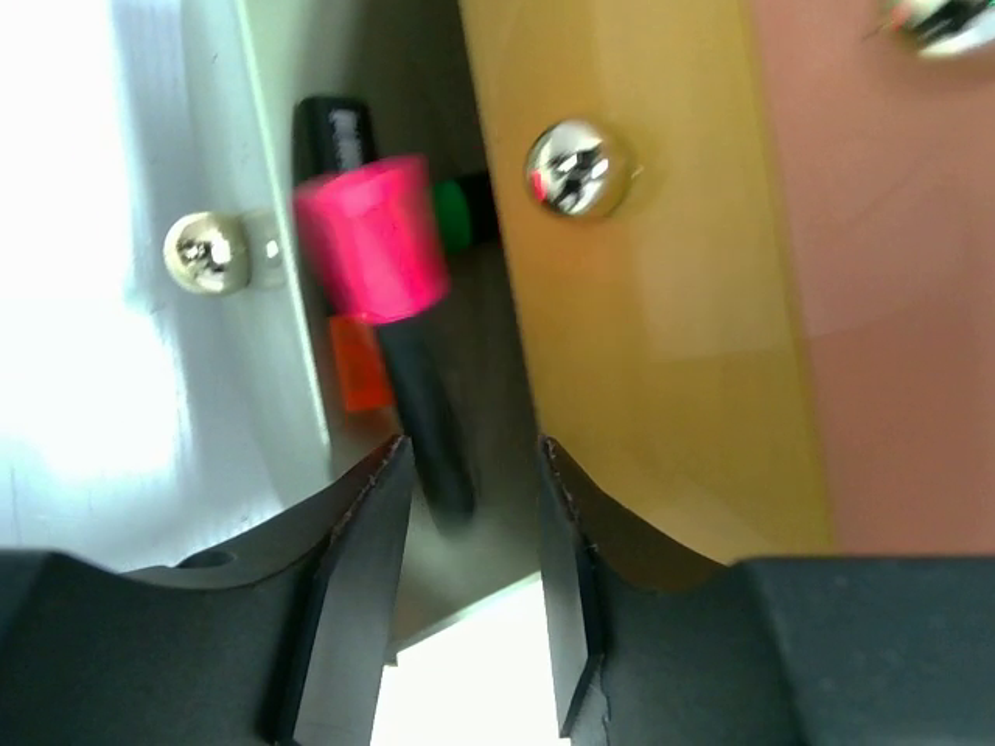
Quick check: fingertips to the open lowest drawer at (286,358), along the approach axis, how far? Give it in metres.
0.019
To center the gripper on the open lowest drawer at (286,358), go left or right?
left
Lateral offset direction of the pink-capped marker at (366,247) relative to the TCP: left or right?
left
